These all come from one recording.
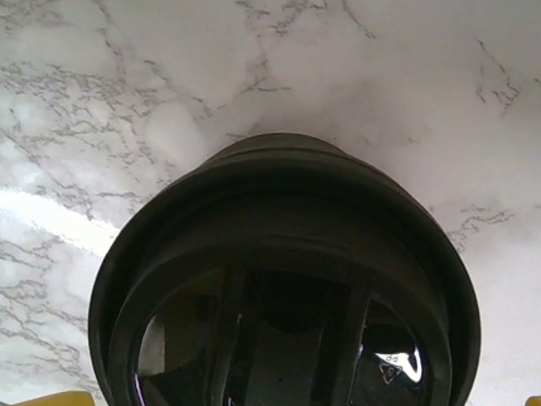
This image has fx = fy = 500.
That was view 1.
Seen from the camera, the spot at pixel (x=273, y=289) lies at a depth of 92 mm.
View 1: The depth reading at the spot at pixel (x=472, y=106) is 194 mm.
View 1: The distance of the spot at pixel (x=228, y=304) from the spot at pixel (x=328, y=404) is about 30 mm.
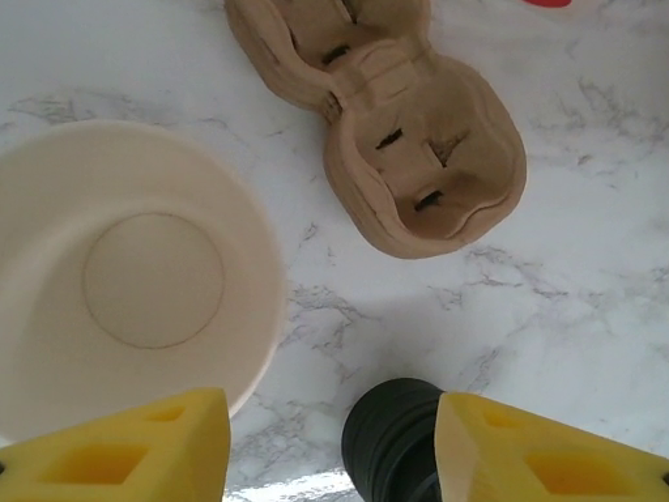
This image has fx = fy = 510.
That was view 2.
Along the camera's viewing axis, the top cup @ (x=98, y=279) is 223 mm out.
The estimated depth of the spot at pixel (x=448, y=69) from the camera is 300 mm.
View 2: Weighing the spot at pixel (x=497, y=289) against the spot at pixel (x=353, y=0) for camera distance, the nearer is the spot at pixel (x=353, y=0).
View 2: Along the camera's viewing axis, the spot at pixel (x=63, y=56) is 324 mm out.
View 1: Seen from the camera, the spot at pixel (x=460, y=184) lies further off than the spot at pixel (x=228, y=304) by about 106 mm.
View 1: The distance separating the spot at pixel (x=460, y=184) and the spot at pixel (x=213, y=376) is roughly 142 mm.
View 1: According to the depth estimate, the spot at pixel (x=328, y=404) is 99 mm from the camera.
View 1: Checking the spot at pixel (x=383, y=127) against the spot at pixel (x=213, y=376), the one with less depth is the spot at pixel (x=213, y=376).
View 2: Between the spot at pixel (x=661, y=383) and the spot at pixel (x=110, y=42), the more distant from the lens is the spot at pixel (x=661, y=383).
